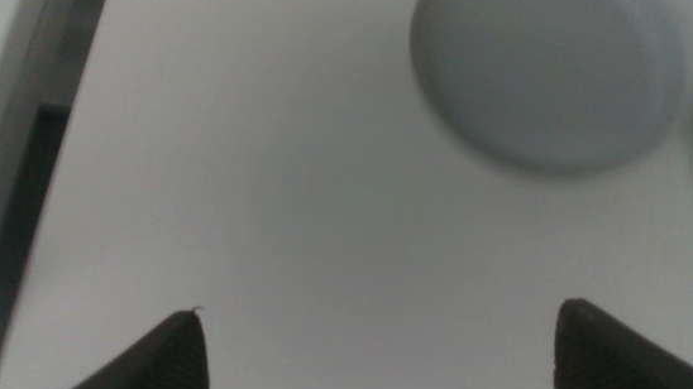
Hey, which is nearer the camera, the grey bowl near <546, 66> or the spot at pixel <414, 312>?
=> The closer one is the spot at pixel <414, 312>.
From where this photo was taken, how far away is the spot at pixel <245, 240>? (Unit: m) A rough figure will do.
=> Maybe 0.35 meters.
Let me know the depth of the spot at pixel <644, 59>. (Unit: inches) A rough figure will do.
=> Looks like 16 inches.
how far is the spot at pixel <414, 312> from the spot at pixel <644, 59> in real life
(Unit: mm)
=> Roughly 248 millimeters.
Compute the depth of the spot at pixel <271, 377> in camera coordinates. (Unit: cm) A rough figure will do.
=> 32 centimeters, roughly.
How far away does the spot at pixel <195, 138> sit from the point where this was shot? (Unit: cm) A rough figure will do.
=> The depth is 37 centimeters.
